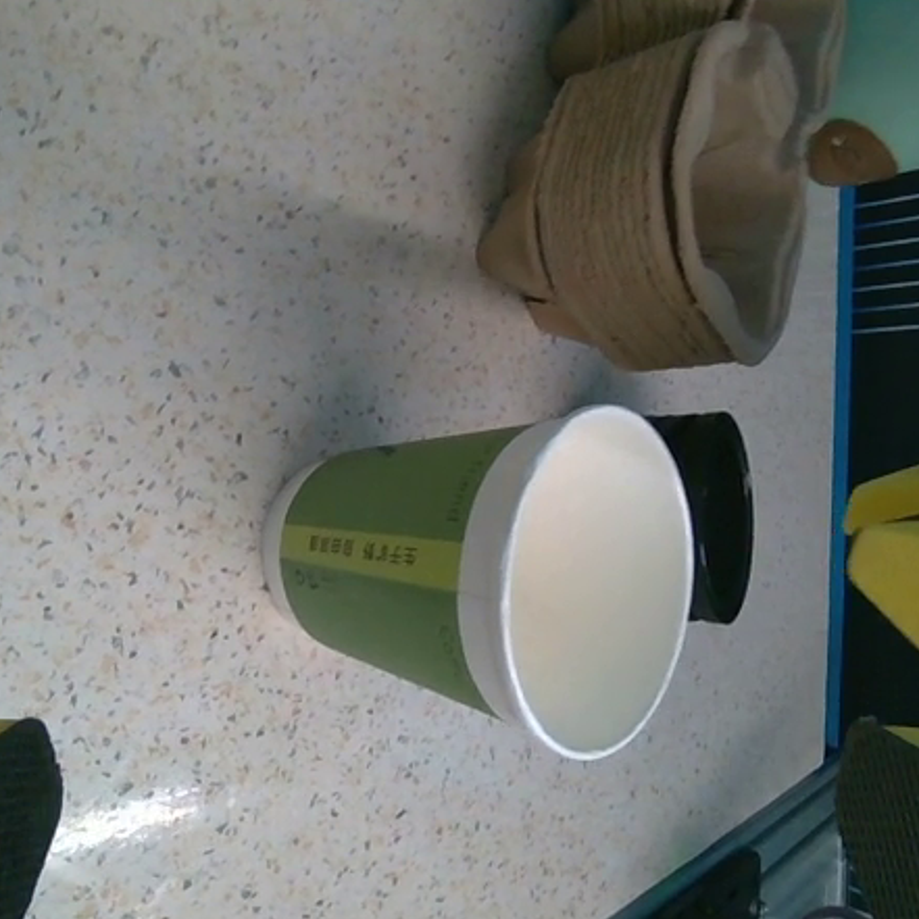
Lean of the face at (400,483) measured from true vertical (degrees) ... 6
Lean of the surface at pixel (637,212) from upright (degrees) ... 2
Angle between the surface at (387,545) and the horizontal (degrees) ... 84
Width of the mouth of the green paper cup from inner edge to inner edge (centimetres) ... 8.1
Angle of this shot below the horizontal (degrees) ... 42
